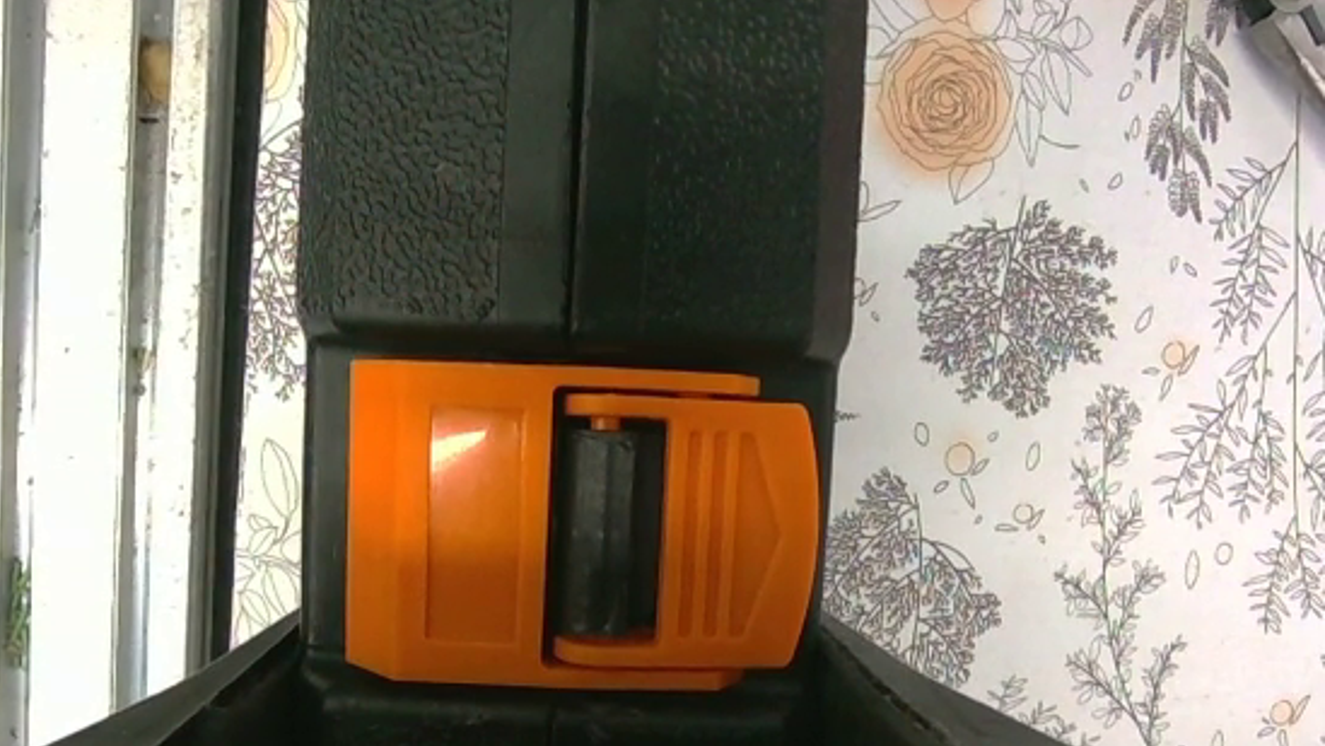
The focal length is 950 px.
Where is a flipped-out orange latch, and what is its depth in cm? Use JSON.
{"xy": [452, 440], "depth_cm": 10.4}
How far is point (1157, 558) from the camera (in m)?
0.277
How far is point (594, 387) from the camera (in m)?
0.104
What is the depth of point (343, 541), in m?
0.109
